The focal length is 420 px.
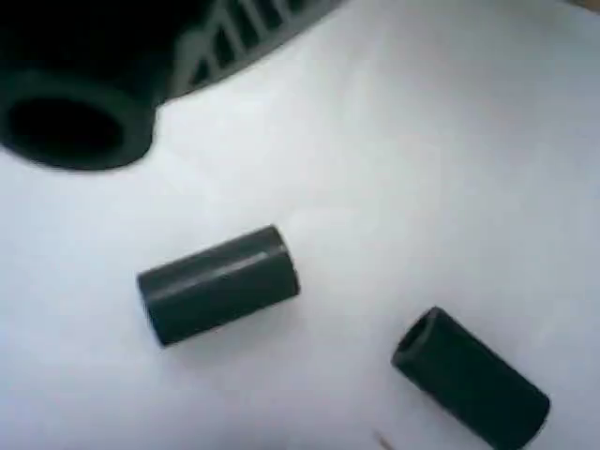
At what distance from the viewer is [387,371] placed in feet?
0.849

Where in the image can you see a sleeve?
(76, 118)

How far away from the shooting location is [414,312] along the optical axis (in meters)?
0.259
